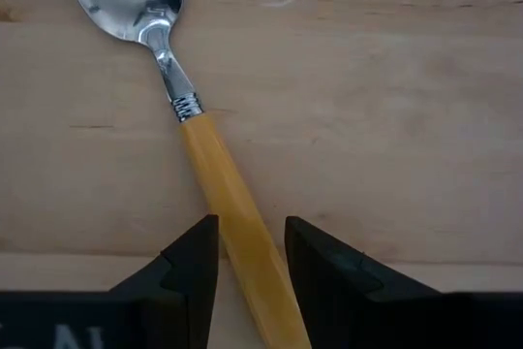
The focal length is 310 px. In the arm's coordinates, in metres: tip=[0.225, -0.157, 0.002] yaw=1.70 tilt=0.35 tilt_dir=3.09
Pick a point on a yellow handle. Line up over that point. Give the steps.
Yellow handle: pixel (258, 263)
Spot straight below the gripper: (254, 230)
Offset right in the image ≈ 0.001 m
Offset up in the image ≈ -0.012 m
Image right, in the arm's axes = (cos(yaw), sin(yaw)) = (cos(1.70), sin(1.70)) = (-0.129, 0.992)
Image up, in the arm's axes = (-sin(yaw), cos(yaw)) = (-0.992, -0.129)
Move = offset right · image right + offset up · image up = 0.001 · (-0.129, 0.992) + (-0.012) · (-0.992, -0.129) = (0.012, 0.003) m
New position = tip + move = (0.225, -0.157) + (0.012, 0.003) = (0.237, -0.154) m
Distance to move = √(0.012² + 0.003²) = 0.012 m
Lined up before moving (within 0.02 m)? 0.012 < 0.02, so yes
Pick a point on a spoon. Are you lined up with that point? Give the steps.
Spoon: pixel (138, 20)
Spot straight below the gripper: (254, 230)
Offset right in the image ≈ -0.043 m
Offset up in the image ≈ 0.079 m
Image right, in the arm's axes = (cos(yaw), sin(yaw)) = (cos(1.70), sin(1.70)) = (-0.129, 0.992)
Image up, in the arm's axes = (-sin(yaw), cos(yaw)) = (-0.992, -0.129)
Move = offset right · image right + offset up · image up = -0.043 · (-0.129, 0.992) + 0.079 · (-0.992, -0.129) = (-0.073, -0.053) m
New position = tip + move = (0.225, -0.157) + (-0.073, -0.053) = (0.152, -0.210) m
Distance to move = √((-0.073)² + (-0.053)²) = 0.090 m
Lined up (within 0.02 m)? 0.090 ≥ 0.02, so no
